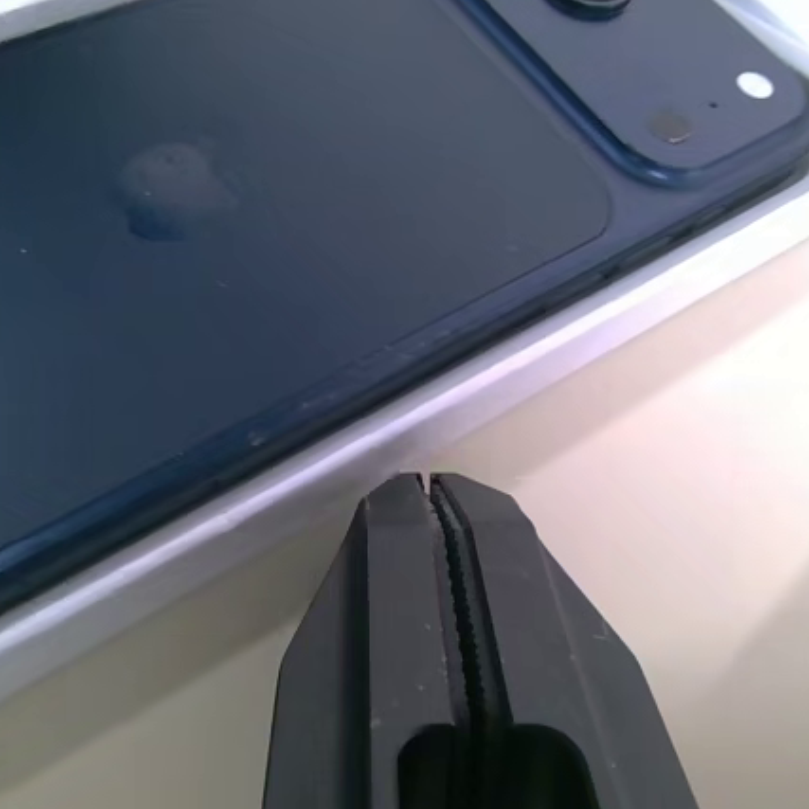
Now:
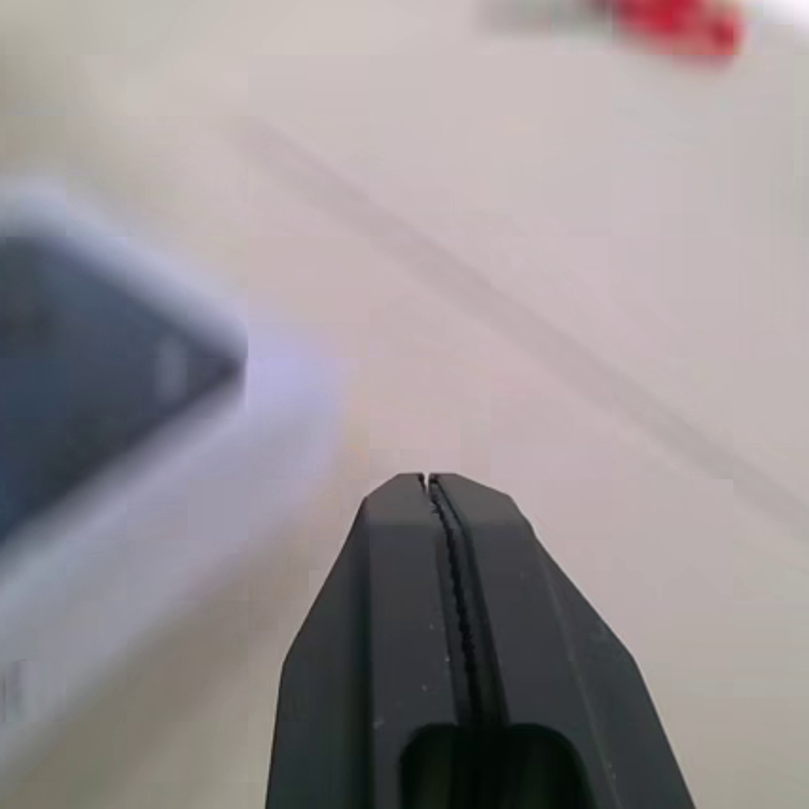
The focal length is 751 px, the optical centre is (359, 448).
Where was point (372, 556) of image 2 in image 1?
on the gripper
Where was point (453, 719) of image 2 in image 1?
on the gripper
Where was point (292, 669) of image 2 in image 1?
on the gripper
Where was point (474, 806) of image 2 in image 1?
on the gripper
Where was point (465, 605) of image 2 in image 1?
on the gripper
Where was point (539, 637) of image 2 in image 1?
on the gripper
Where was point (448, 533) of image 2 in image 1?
on the gripper
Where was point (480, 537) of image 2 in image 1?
on the gripper
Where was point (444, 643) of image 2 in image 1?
on the gripper
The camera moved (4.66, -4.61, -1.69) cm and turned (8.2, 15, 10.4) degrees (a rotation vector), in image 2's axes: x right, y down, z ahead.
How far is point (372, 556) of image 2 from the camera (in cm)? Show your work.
Same point in image 1: it moves with the camera, so can't triangulate
Estimated depth: about 7.2 cm
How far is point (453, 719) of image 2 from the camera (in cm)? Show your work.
Same point in image 1: it moves with the camera, so can't triangulate
Estimated depth: about 5.7 cm
